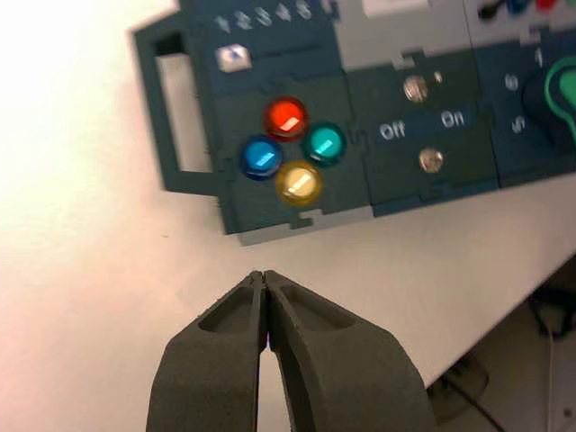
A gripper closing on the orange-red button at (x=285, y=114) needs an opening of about 30 mm.
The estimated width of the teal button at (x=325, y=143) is 28 mm.
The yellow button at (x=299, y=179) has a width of 33 mm.
